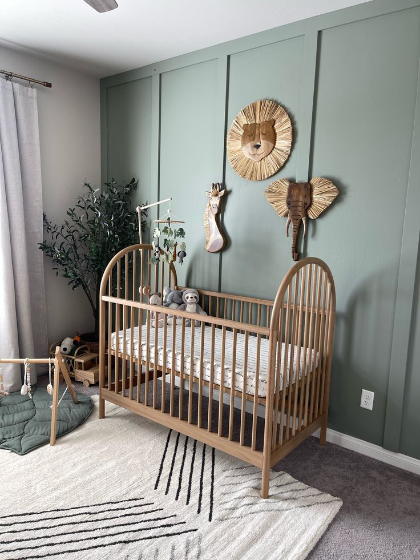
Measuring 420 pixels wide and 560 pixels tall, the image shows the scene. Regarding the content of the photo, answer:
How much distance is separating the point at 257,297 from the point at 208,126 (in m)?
1.22

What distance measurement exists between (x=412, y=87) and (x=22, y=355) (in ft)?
9.65

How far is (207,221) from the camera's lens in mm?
2859

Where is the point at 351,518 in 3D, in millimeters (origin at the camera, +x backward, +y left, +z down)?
(-1763, -601, 1009)

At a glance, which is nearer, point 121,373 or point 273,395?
point 273,395

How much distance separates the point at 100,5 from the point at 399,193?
158 centimetres

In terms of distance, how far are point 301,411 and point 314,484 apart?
33 cm

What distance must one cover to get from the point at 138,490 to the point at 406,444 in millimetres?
1375

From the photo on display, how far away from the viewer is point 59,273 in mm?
3385

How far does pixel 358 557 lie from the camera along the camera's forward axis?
5.09 ft

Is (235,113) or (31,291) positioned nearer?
(235,113)

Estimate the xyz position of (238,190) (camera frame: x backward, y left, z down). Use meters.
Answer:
(-2.70, -0.18, -0.58)

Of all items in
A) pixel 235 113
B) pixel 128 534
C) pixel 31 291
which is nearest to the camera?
pixel 128 534

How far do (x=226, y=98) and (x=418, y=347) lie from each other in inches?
74.2

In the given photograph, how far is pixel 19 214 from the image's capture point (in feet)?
9.53

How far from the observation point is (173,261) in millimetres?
2797

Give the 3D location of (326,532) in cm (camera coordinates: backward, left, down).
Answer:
(-167, -47, 102)

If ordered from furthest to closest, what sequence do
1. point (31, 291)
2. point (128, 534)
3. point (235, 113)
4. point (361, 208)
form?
point (31, 291) > point (235, 113) > point (361, 208) > point (128, 534)

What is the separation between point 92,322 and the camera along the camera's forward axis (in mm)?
3719

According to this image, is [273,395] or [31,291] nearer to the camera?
[273,395]

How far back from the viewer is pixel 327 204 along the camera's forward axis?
230 cm

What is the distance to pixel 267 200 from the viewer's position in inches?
100

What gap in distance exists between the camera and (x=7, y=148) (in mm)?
2840
